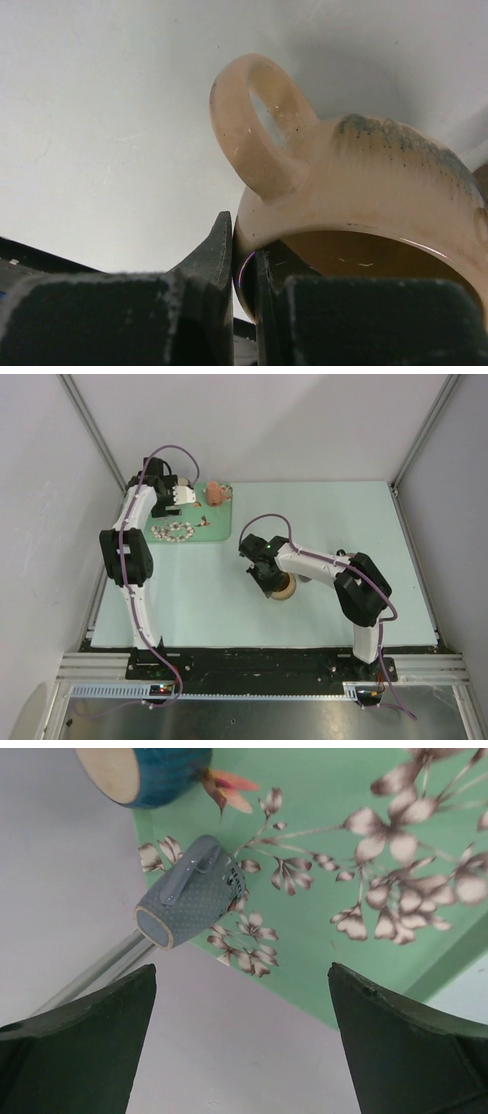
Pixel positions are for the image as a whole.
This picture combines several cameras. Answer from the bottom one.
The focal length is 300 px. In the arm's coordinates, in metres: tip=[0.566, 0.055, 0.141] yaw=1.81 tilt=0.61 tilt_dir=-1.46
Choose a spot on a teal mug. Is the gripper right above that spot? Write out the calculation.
Teal mug: at (145, 771)
Spot straight below the gripper: (334, 862)
Offset right in the picture: about -0.107 m
Offset up in the picture: about 0.059 m
Picture right, in the arm's axes = (cos(yaw), sin(yaw)) = (cos(1.81), sin(1.81)) = (-0.237, 0.972)
Picture up, in the arm's axes = (-sin(yaw), cos(yaw)) = (-0.972, -0.237)
Move = offset right * picture right + offset up * picture up = -0.107 * (-0.237, 0.972) + 0.059 * (-0.972, -0.237) = (-0.032, -0.118) m
New position = tip + move = (0.566, 0.055) + (-0.032, -0.118) = (0.534, -0.063) m
Length of the move = sqrt((-0.032)^2 + (-0.118)^2) = 0.122 m
Lined up (within 0.02 m)? 0.122 >= 0.02, so no
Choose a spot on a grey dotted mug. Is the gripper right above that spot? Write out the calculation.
Grey dotted mug: at (191, 893)
Spot straight below the gripper: (334, 862)
Offset right in the picture: about -0.092 m
Offset up in the picture: about -0.032 m
Picture right, in the arm's axes = (cos(yaw), sin(yaw)) = (cos(1.81), sin(1.81)) = (-0.237, 0.972)
Picture up, in the arm's axes = (-sin(yaw), cos(yaw)) = (-0.972, -0.237)
Move = offset right * picture right + offset up * picture up = -0.092 * (-0.237, 0.972) + (-0.032) * (-0.972, -0.237) = (0.053, -0.082) m
New position = tip + move = (0.566, 0.055) + (0.053, -0.082) = (0.619, -0.027) m
Length of the move = sqrt(0.053^2 + (-0.082)^2) = 0.098 m
Lined up (within 0.02 m)? 0.098 >= 0.02, so no
